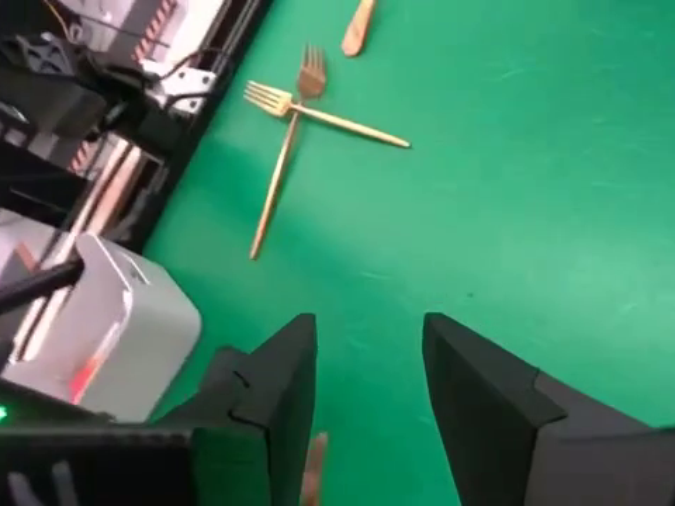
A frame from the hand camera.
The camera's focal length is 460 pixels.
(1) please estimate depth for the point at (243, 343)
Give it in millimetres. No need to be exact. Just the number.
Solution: 385
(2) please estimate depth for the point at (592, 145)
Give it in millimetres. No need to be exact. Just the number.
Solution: 280
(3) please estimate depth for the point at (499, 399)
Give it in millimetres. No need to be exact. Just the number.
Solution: 68
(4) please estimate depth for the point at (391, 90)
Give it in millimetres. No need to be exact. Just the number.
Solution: 381
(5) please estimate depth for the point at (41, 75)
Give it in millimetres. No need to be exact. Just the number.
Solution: 364
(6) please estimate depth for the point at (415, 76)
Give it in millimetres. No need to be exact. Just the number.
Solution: 371
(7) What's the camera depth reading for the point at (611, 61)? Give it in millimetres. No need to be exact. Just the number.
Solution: 289
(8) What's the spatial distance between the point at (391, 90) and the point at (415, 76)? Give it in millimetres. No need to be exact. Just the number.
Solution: 22
